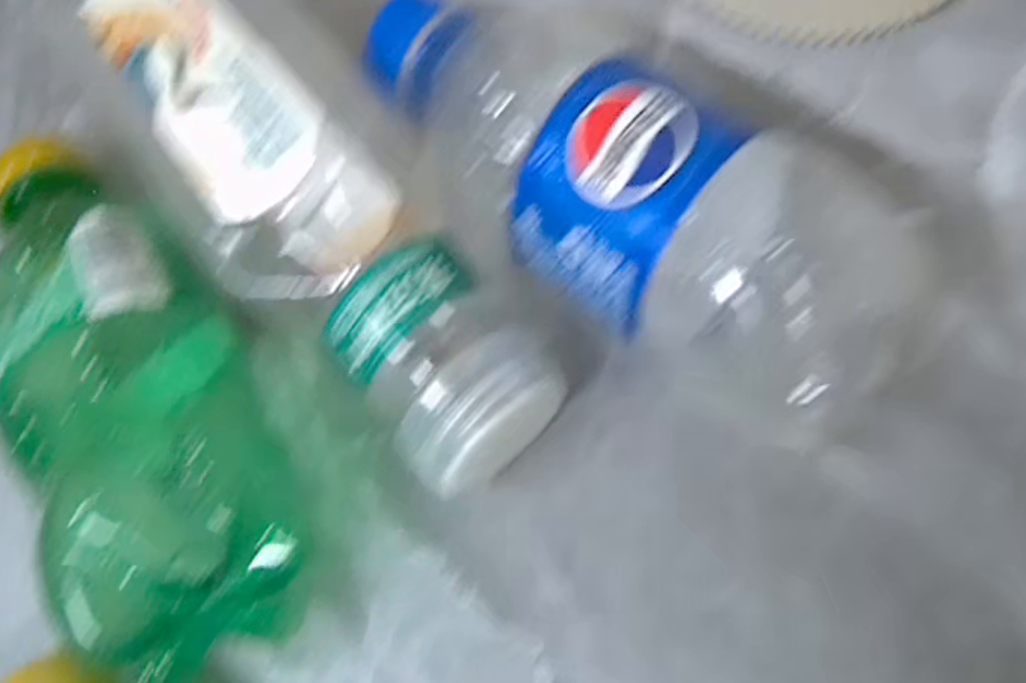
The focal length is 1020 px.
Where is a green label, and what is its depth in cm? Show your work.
Pixel: (413, 283)
Endpoints: (334, 355), (450, 251)
Apparent size = √((450 − 334)² + (355 − 251)²) = 156 px
True size ≈ 3.6 cm
Depth = focal length × true size / apparent size = 1020 × 3.6 / 156 = 23.5 cm
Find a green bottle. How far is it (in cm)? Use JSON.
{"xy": [100, 345], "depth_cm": 24.1}
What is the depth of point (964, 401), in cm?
24.8
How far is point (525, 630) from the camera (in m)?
0.25
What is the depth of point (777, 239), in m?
0.21
